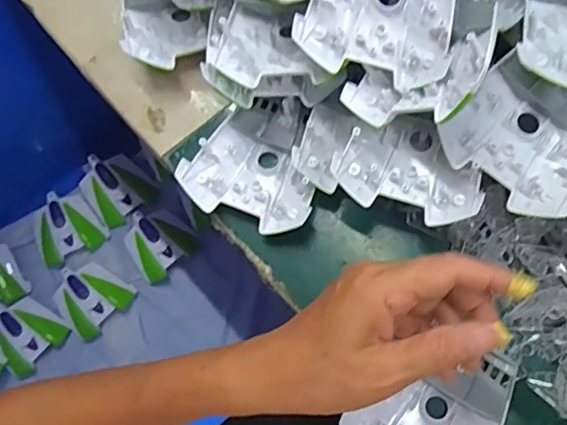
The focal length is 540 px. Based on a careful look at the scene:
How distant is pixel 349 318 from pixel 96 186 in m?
0.663

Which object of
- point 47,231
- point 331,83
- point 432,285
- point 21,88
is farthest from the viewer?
point 47,231

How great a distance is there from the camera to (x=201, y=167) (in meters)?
0.418

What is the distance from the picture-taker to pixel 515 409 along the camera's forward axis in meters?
0.349

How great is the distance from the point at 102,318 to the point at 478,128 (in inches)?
24.75

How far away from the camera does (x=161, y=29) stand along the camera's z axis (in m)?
0.462

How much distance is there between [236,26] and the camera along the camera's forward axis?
408mm

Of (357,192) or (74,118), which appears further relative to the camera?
(74,118)

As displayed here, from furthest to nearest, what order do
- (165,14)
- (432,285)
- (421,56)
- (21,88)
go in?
(21,88), (165,14), (421,56), (432,285)

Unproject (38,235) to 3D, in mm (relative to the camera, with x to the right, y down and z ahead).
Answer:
(-349, 35, 837)

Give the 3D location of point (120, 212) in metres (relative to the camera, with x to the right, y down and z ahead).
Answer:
(-0.235, 0.002, 0.834)

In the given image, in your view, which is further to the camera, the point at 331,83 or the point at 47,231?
the point at 47,231

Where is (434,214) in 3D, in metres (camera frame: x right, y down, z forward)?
(0.103, 0.002, 0.354)

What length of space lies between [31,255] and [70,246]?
0.059m

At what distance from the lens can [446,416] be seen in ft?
1.150

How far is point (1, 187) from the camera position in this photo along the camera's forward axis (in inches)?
33.68

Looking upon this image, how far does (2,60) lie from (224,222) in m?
0.430

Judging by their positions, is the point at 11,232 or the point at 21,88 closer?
the point at 21,88

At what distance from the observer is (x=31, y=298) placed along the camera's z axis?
2.735 feet

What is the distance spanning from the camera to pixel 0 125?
30.62 inches

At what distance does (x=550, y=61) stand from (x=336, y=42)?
0.138m

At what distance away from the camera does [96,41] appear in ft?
1.571

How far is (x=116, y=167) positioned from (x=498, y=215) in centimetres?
60.2
